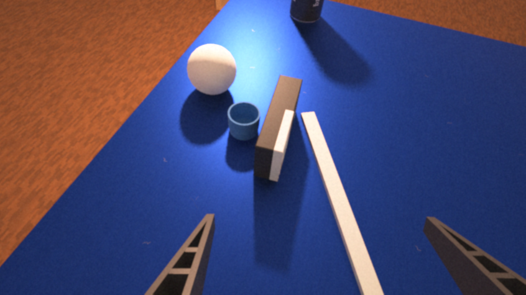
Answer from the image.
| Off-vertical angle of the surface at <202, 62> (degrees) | 53 deg |
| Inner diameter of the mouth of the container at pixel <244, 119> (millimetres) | 33 millimetres |
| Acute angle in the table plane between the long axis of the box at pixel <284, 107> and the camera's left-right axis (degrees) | 76 deg |
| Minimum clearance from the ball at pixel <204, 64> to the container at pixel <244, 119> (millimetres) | 32 millimetres |
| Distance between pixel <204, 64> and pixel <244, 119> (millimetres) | 78 millimetres |
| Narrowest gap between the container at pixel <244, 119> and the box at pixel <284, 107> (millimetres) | 10 millimetres |
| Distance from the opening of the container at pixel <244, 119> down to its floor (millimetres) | 26 millimetres |
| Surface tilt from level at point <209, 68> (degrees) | 48 deg |
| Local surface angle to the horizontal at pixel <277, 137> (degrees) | 0 deg |
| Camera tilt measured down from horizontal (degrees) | 53 deg |
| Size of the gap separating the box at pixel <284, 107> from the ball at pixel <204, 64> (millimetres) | 56 millimetres |
